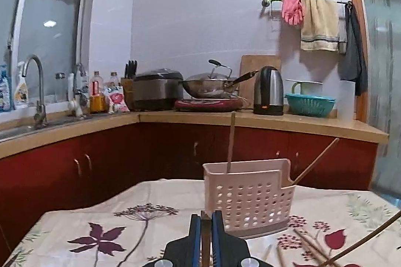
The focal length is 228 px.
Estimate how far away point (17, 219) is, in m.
0.543
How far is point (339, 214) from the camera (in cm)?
50.9
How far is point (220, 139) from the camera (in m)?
0.947
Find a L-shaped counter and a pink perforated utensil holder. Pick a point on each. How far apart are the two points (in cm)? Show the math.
L-shaped counter: pixel (278, 120), depth: about 82.2 cm
Pink perforated utensil holder: pixel (250, 199), depth: about 41.7 cm
Difference in the image plane: about 30.1 cm
Depth difference = 82.2 - 41.7 = 40.5 cm
Distance = sqrt(difference in the image plane^2 + depth difference^2) = sqrt(30.1^2 + 40.5^2) = 50.5 cm
